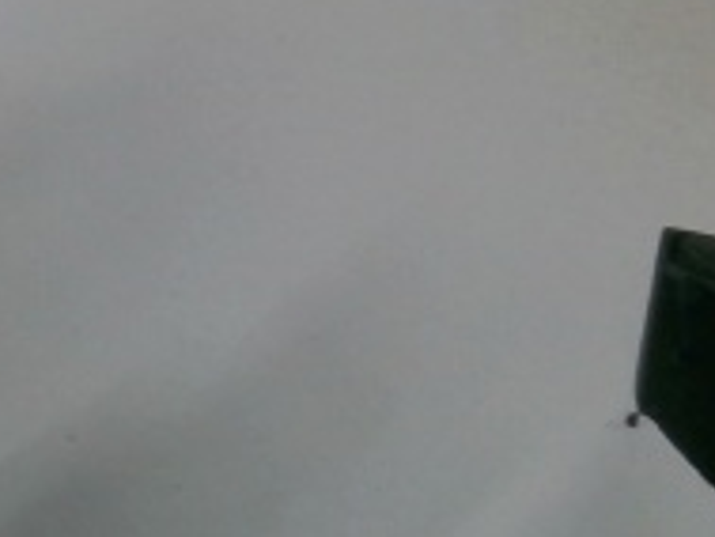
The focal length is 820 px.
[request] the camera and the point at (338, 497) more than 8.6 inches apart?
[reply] No.
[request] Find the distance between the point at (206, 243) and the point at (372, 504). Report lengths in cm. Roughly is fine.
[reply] 6 centimeters.
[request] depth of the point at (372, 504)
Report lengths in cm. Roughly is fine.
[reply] 14 centimeters.
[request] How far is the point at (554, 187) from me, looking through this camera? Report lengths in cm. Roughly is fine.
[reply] 19 centimeters.
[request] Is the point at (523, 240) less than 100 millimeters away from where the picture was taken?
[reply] No.
